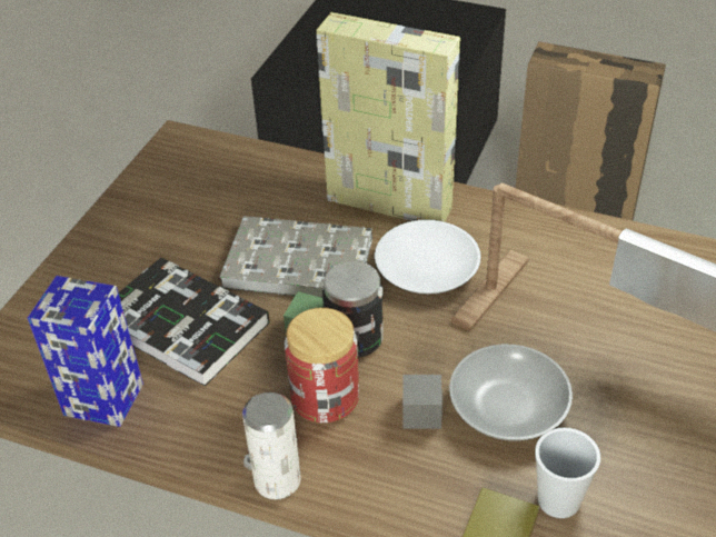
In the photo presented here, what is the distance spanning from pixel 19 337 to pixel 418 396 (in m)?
0.54

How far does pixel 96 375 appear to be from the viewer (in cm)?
117.4

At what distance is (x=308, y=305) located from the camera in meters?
1.31

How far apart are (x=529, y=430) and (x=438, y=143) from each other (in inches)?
16.35

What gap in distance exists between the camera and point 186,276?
139.0 cm

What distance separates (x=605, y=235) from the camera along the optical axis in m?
1.19

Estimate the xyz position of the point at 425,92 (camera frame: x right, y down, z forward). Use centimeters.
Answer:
(8.9, -23.2, 132.9)

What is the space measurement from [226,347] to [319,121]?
1.44m

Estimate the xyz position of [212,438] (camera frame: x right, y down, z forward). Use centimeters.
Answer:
(-17.4, 20.4, 122.0)

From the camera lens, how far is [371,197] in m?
1.49

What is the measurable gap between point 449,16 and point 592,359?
1.75 m

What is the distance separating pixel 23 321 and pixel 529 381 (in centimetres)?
67.4

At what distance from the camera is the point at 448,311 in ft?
4.46

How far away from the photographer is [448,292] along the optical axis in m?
1.38

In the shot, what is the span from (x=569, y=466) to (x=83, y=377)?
56.7cm

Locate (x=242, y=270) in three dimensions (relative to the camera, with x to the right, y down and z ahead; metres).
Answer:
(-0.158, 0.003, 1.397)

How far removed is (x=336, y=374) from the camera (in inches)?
45.98

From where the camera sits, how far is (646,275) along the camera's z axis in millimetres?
1180
